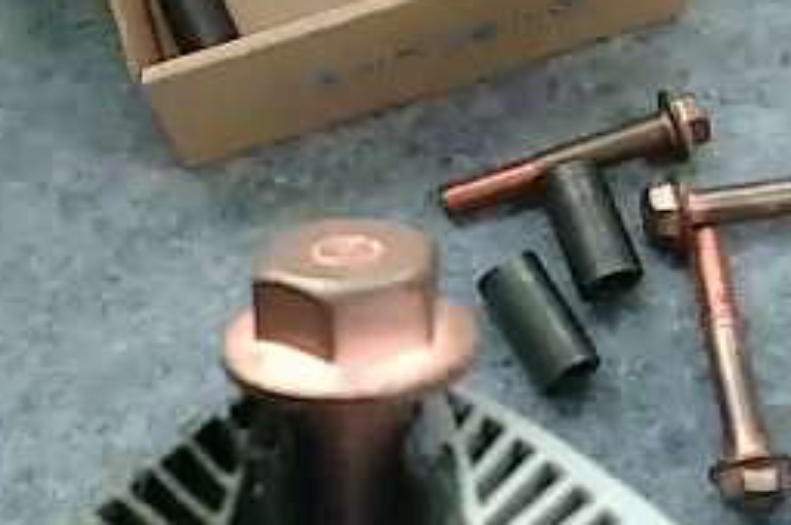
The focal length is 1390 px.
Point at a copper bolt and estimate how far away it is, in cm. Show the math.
Location: (678, 128)
Edges: (443, 186), (706, 117)
Apparent size = sqrt((706 - 443)**2 + (186 - 117)**2) = 272 px
Physical size ~ 7.3 cm
Distance from the camera = focal length * physical size / apparent size = 1390 * 7.3 / 272 = 37.3 cm
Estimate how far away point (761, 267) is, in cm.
37.0
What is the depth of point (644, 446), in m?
0.352
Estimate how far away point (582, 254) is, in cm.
36.2
